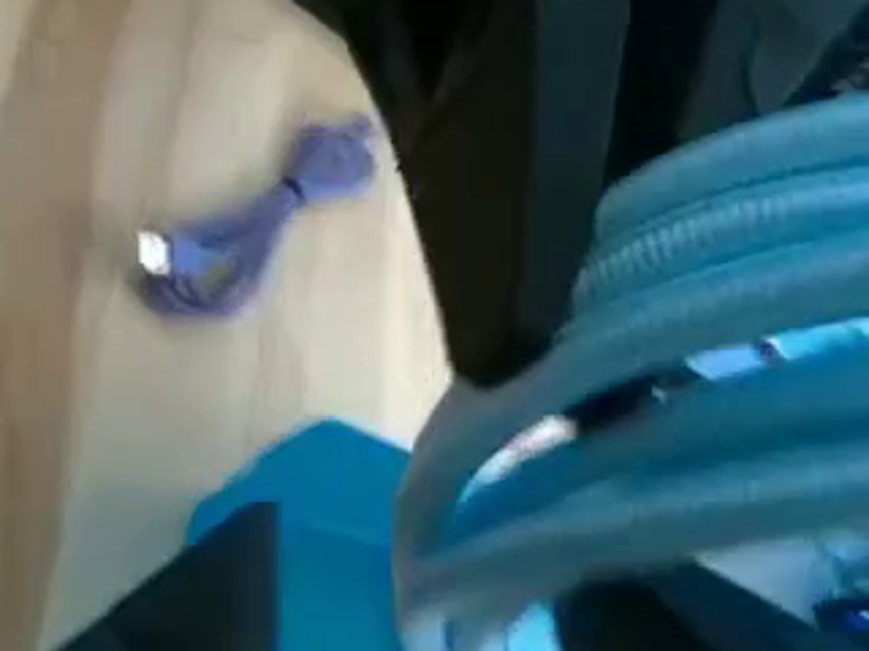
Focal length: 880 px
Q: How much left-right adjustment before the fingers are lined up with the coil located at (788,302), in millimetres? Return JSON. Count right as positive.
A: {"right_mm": 24}
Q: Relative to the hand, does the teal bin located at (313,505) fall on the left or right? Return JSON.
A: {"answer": "left"}
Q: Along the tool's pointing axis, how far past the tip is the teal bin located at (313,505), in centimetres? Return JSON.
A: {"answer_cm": 16.5}
